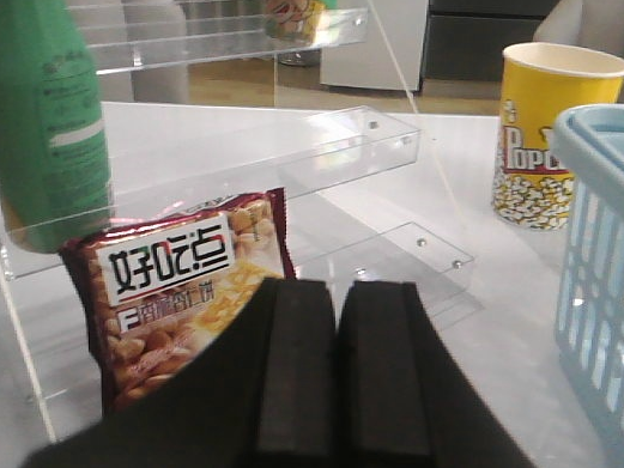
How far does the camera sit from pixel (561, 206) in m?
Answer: The camera sees pixel (561, 206) at a depth of 0.604 m.
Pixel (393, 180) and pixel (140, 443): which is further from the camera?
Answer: Between pixel (393, 180) and pixel (140, 443), the object deeper in the scene is pixel (393, 180).
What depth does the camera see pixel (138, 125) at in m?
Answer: The scene depth at pixel (138, 125) is 0.847 m.
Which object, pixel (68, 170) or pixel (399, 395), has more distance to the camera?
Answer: Of the two, pixel (68, 170) and pixel (399, 395), the farther is pixel (68, 170).
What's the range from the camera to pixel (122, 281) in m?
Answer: The distance between the lens and pixel (122, 281) is 0.345 m.
